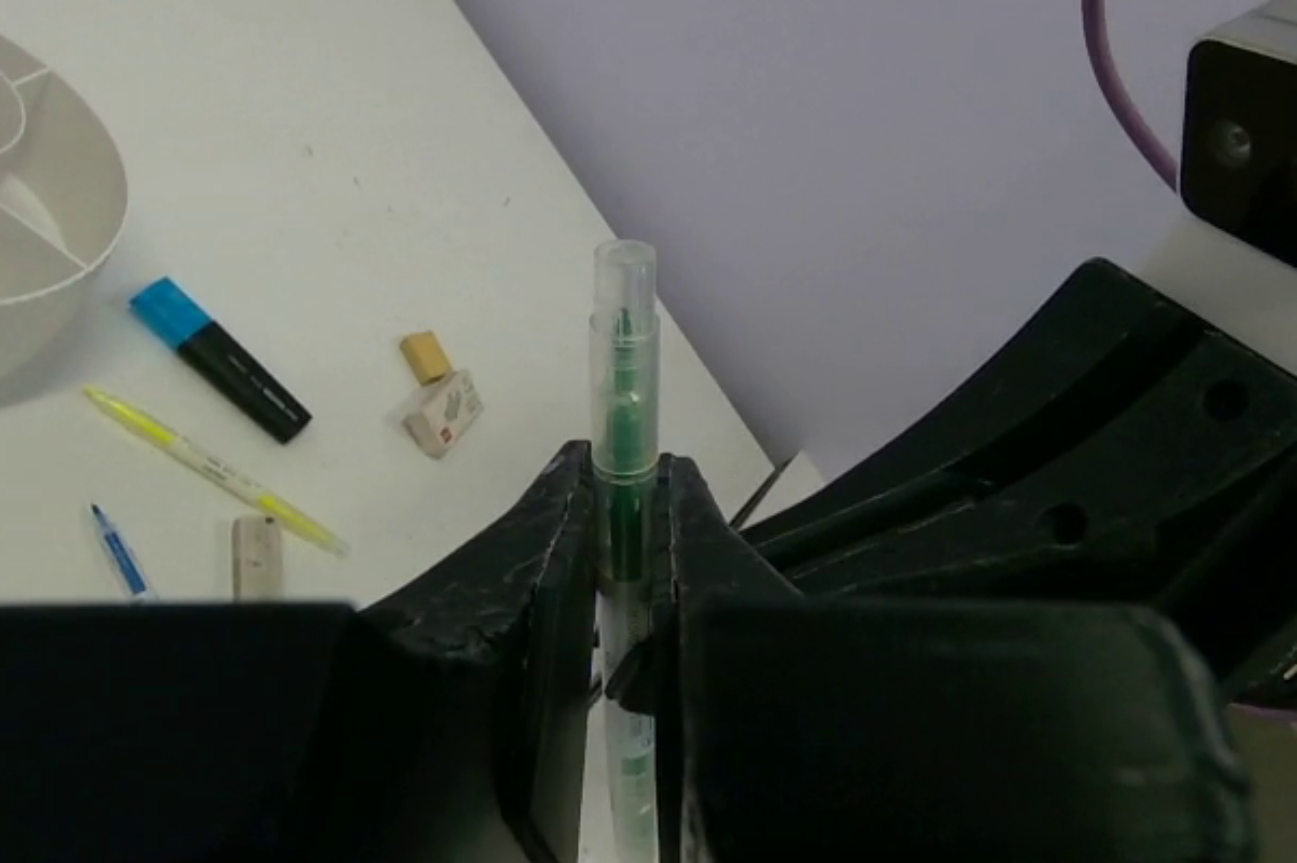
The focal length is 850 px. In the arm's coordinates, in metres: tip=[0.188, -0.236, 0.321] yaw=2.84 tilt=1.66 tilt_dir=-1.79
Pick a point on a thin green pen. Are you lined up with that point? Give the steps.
Thin green pen: pixel (622, 354)
Going straight down, the gripper lands at: (49, 861)
Gap right in the image ≈ -0.026 m (measured in the arm's xy plane; from this camera angle, the point appears right of the landing spot)
Gap up in the image ≈ -0.012 m (measured in the arm's xy plane; from this camera angle, the point appears above the landing spot)
Image right, in the arm's axes = (cos(yaw), sin(yaw)) = (cos(2.84), sin(2.84)) = (-0.955, 0.297)
Image up, in the arm's axes = (-sin(yaw), cos(yaw)) = (-0.297, -0.955)
Move = gap right * image right + gap up * image up = -0.026 * (-0.955, 0.297) + (-0.012) * (-0.297, -0.955) = (0.028, 0.004) m
Goal = tip + move = (0.188, -0.236) + (0.028, 0.004) = (0.216, -0.232) m
Distance to move = sqrt(0.028^2 + 0.004^2) = 0.028 m
Lined up (within 0.02 m)? 0.028 >= 0.02, so no
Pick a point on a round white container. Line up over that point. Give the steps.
Round white container: pixel (46, 162)
Going straight down, the gripper lands at: (49, 861)
Gap right in the image ≈ -0.143 m
Gap up in the image ≈ 0.241 m
Image right, in the arm's axes = (cos(yaw), sin(yaw)) = (cos(2.84), sin(2.84)) = (-0.955, 0.297)
Image up, in the arm's axes = (-sin(yaw), cos(yaw)) = (-0.297, -0.955)
Move = gap right * image right + gap up * image up = -0.143 * (-0.955, 0.297) + 0.241 * (-0.297, -0.955) = (0.065, -0.273) m
Goal = tip + move = (0.188, -0.236) + (0.065, -0.273) = (0.253, -0.509) m
Distance to move = sqrt(0.065^2 + (-0.273)^2) = 0.281 m
Lined up to begin with (within 0.02 m)? 0.281 >= 0.02, so no
